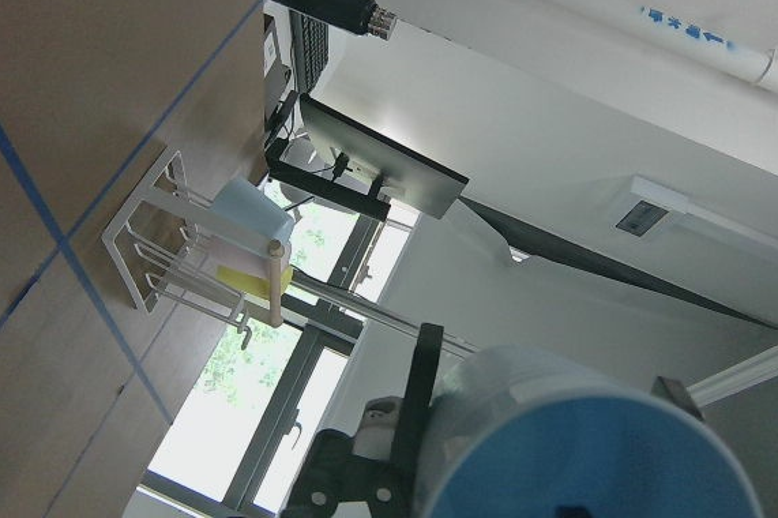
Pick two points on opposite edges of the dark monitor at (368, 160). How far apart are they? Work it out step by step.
Actual size: about 31.5 cm
Endpoints: (305, 128), (451, 203)
Apparent size = sqrt((451 - 305)^2 + (203 - 128)^2) = 164 px
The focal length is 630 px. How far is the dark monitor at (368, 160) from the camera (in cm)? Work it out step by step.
Depth = focal length * actual size / apparent size = 630 * 31.5 / 164 = 121.0 cm
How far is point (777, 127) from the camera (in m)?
2.42
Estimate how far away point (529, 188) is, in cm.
294.4
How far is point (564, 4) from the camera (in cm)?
248.0
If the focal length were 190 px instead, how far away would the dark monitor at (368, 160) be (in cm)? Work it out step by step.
Depth = focal length * actual size / apparent size = 190 * 31.5 / 164 = 36.5 cm
